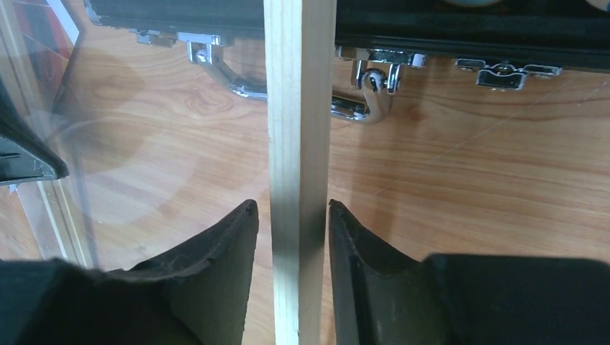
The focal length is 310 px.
### Which way should I jog the tool to line it up with the metal clip at (x=503, y=75), left or right? Answer in JSON.
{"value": "right"}

